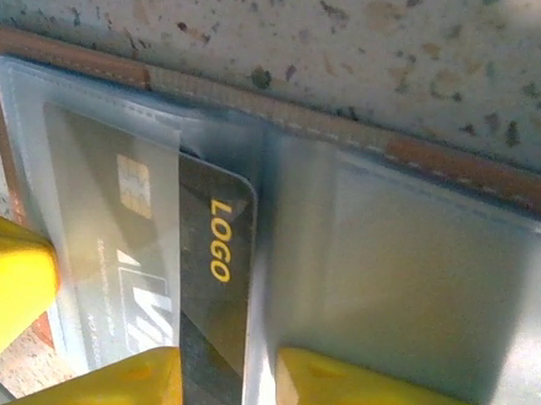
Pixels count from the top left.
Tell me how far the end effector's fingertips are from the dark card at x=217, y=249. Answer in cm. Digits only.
2.7
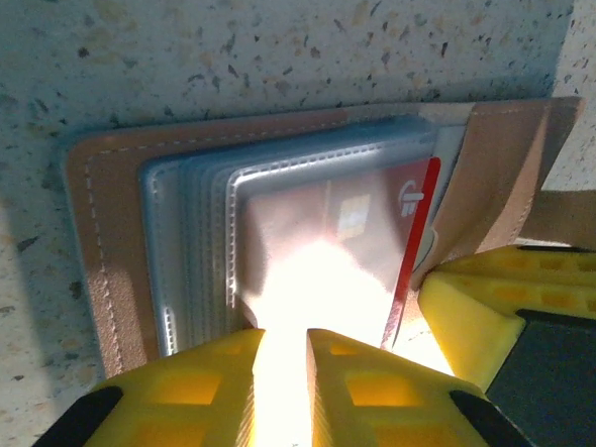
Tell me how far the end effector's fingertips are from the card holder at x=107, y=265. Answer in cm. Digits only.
4.5
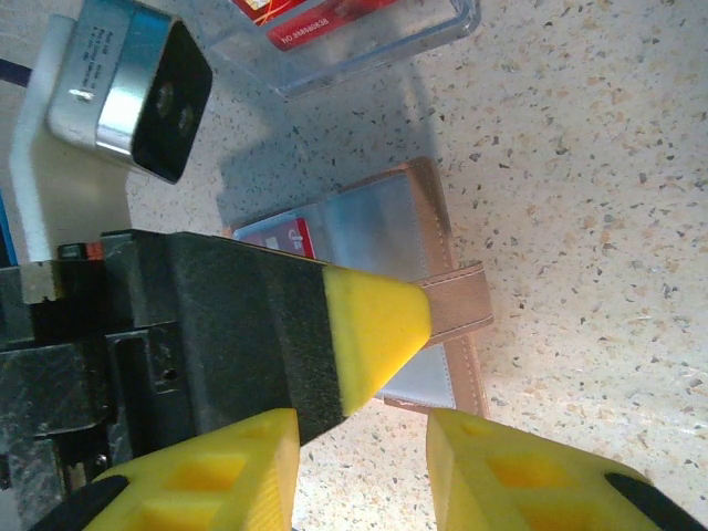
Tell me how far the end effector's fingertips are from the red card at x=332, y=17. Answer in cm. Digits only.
17.0
